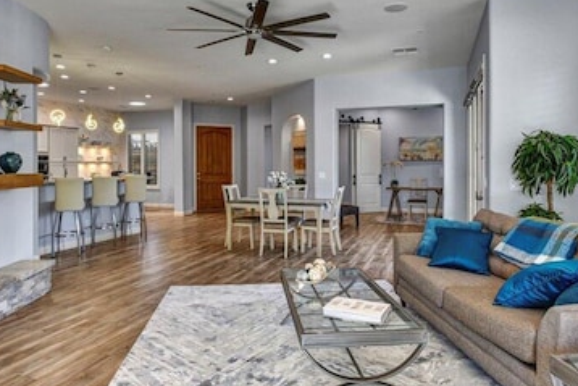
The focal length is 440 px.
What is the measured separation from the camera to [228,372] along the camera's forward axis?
9.15 ft

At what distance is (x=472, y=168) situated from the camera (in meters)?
6.67

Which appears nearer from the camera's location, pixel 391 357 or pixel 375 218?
pixel 391 357

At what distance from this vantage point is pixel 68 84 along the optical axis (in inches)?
351

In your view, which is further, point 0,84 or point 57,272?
point 57,272

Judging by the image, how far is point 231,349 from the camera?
314 cm

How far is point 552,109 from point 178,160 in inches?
344

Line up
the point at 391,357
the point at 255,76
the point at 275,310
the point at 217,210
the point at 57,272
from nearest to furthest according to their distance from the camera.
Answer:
the point at 391,357 < the point at 275,310 < the point at 57,272 < the point at 255,76 < the point at 217,210

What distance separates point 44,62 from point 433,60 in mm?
5678

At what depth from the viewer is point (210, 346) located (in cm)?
319

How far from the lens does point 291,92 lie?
9349mm

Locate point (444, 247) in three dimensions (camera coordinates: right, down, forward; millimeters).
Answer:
(1261, 437, 3595)

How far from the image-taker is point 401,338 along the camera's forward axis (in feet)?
7.04

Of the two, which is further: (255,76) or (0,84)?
(255,76)

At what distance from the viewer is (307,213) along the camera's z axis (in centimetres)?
673

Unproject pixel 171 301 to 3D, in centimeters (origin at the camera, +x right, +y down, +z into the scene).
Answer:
(-111, 101, 421)

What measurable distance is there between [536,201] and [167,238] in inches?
233

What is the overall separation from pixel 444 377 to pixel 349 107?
6.12 m

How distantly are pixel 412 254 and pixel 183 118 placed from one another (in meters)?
8.48

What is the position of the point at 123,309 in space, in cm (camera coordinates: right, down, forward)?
(-149, 103, 400)

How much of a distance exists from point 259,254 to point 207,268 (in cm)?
110

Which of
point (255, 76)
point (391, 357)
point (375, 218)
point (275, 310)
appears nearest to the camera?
point (391, 357)

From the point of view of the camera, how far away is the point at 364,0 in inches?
178
